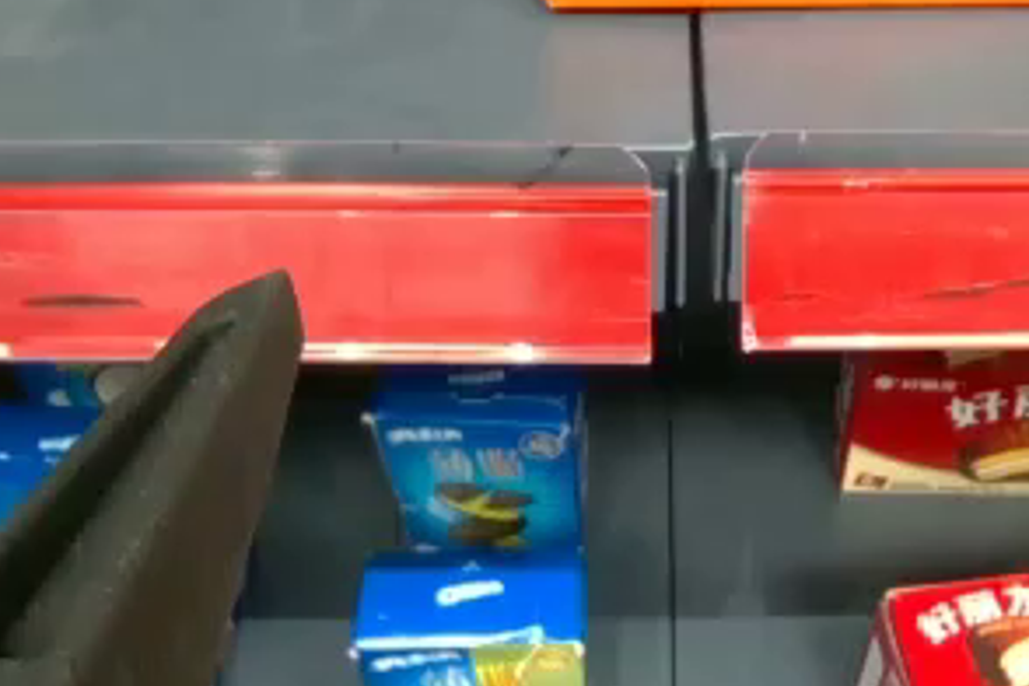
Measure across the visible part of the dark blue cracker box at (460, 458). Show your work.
True span ≈ 10.2 cm
Endpoints: (383, 458), (579, 458)
Apparent span = 579 - 383 = 196 px
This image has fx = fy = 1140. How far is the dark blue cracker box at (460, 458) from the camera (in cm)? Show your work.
Distance from the camera = focal length · true span / apparent span = 1140 · 10.2 / 196 = 59.3 cm
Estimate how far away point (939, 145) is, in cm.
25.3
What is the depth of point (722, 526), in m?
0.692
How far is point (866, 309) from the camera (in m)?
0.262
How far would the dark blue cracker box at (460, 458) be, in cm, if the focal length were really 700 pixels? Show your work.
Distance from the camera = focal length · true span / apparent span = 700 · 10.2 / 196 = 36.4 cm
